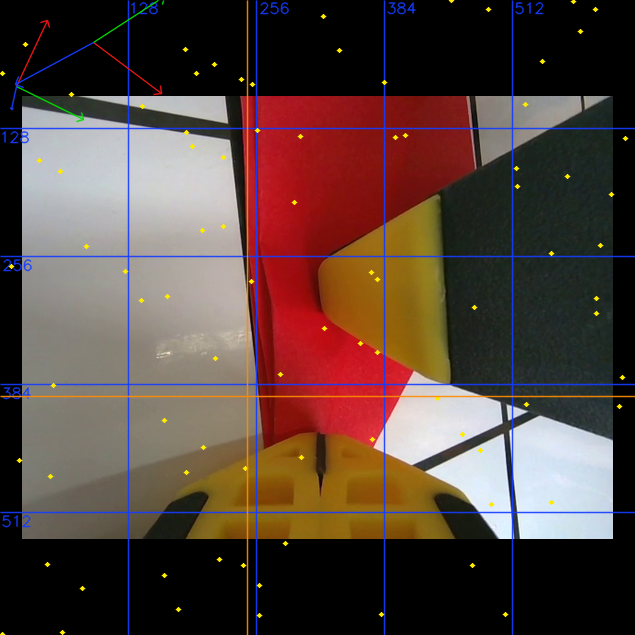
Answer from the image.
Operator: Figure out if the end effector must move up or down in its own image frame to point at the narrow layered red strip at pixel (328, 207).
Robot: up
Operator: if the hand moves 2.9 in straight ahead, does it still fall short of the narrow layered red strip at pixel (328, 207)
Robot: no
